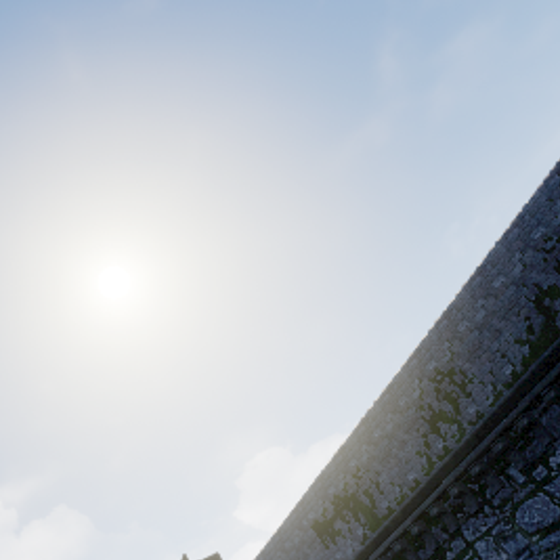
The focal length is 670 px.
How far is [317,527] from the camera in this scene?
22.9 metres

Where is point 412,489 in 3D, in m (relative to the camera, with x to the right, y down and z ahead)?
(3.48, 5.92, 19.89)

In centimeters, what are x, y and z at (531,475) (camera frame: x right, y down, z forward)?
(591, 480, 1786)

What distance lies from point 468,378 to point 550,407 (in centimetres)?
190

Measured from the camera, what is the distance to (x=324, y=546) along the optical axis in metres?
22.7

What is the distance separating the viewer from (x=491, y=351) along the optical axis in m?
17.7

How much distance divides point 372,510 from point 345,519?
128 cm

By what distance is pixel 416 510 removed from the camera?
1999cm

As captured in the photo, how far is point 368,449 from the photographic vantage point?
823 inches

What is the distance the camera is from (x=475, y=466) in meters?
18.5

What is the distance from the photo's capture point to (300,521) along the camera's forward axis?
23.4 meters

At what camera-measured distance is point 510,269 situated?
17.1 meters

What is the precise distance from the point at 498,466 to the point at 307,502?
7.08 meters

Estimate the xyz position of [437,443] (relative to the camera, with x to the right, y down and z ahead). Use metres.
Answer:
(3.98, 4.41, 19.11)

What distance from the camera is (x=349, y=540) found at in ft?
71.8

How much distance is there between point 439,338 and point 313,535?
8825mm

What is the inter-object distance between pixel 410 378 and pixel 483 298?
3230mm
